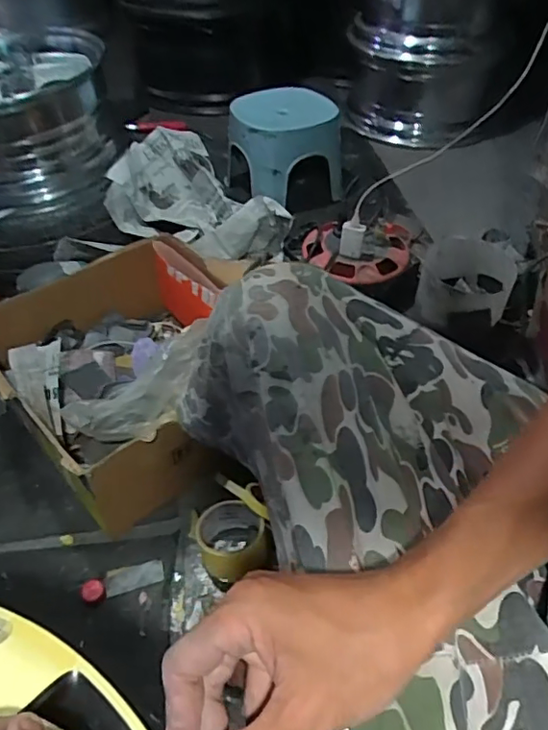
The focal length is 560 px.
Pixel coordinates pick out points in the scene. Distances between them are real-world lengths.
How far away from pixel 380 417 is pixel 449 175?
119.7 centimetres

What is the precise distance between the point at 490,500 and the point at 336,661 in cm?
11.4

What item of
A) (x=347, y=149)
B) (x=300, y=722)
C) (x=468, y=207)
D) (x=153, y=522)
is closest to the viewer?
(x=300, y=722)

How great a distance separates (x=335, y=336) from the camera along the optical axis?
1.326ft

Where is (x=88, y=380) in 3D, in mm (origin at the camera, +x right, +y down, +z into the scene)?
(-277, 24, 835)

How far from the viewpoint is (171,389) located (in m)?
0.738

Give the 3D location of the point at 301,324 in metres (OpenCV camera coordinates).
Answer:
(0.020, -0.030, 0.406)

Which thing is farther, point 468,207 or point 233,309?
point 468,207

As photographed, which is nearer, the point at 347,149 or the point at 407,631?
the point at 407,631

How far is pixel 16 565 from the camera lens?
2.356 feet

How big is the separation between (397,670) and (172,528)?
1.879 feet

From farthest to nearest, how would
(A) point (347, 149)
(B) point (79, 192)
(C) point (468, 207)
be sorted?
(A) point (347, 149), (C) point (468, 207), (B) point (79, 192)

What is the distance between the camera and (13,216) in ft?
3.409

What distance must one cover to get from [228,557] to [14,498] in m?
0.341

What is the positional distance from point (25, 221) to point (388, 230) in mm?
687

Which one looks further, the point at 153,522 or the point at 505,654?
the point at 153,522

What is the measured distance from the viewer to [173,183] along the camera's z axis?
1241 millimetres

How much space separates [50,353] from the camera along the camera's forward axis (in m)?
0.758

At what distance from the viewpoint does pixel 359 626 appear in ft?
0.834

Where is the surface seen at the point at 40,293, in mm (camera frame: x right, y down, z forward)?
(-366, -113, 878)

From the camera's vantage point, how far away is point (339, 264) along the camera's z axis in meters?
1.043

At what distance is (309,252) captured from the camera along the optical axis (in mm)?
1088

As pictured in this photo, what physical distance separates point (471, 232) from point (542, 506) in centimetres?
130.7
